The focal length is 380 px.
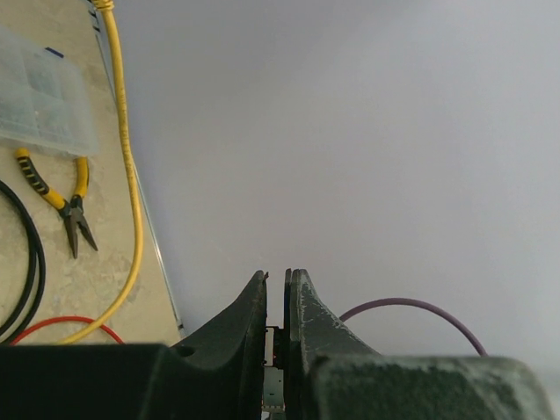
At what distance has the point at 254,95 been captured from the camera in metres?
0.721

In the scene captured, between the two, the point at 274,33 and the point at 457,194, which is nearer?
the point at 457,194

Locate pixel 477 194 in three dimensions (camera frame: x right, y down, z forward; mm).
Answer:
(343, -27, 631)

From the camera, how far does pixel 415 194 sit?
65.7 centimetres

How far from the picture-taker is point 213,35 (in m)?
0.737

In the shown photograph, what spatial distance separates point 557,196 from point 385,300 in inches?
13.43

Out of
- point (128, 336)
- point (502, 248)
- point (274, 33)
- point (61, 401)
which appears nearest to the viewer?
point (61, 401)

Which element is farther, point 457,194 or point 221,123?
point 221,123

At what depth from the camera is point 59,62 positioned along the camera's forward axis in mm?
530

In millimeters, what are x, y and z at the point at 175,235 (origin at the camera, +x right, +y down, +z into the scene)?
(-208, 50, 770)

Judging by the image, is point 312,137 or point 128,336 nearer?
point 128,336

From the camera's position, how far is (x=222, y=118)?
738mm

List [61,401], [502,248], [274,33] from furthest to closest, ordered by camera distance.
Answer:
[274,33] > [502,248] > [61,401]

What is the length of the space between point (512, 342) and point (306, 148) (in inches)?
19.82

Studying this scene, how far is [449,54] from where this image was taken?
633 mm

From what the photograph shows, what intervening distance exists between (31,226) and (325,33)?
554 mm

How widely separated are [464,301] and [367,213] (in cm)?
23.3

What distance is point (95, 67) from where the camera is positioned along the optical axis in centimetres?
68.4

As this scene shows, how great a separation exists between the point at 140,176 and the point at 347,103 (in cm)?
42.2

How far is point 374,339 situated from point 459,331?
0.152m

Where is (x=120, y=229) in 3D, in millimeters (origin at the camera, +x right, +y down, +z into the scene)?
(-258, 32, 629)

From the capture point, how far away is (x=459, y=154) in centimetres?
63.6

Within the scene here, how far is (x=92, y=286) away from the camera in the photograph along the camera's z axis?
0.535 metres
